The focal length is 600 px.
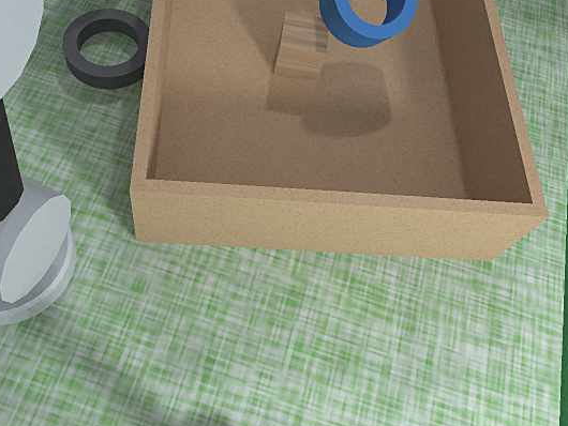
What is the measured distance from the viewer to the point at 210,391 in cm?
58.8

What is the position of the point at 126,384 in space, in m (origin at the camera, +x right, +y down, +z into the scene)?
(-0.151, 0.165, 0.577)

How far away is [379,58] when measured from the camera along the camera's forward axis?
80.2 cm

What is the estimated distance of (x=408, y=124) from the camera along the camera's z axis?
762mm

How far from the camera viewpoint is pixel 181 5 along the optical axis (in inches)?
30.98

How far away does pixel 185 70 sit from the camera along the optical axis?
74.2cm

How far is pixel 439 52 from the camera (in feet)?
2.70

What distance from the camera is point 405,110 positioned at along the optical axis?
2.528ft

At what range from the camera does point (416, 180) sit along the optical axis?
727mm

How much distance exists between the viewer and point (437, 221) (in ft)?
1.97

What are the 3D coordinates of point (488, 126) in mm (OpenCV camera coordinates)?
(232, -99, 691)

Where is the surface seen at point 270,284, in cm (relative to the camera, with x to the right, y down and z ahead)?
(-1.5, 7.6, 64.4)

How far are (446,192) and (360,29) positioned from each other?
219 mm
